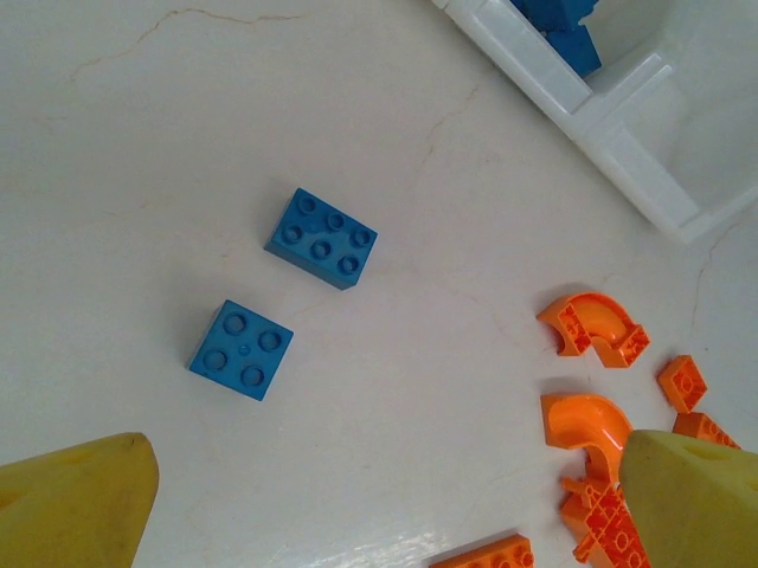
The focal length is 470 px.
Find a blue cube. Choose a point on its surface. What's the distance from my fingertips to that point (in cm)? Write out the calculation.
Where the fingertips would meet: pixel (387, 456), depth ≈ 9.4 cm
Blue cube: pixel (241, 352), depth ≈ 18.6 cm
Forward = object depth − fingertip depth = 18.6 − 9.4 = 9.2 cm
Right of the fingertips ≈ -5.7 cm
Down from the fingertips ≈ -0.7 cm
Straight-line distance = √(forward² + right² + down²) = √(9.2² + (-5.7)² + (-0.7)²) = 10.8 cm
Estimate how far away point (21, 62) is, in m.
0.204
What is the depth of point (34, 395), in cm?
18.7
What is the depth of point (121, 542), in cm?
8.4
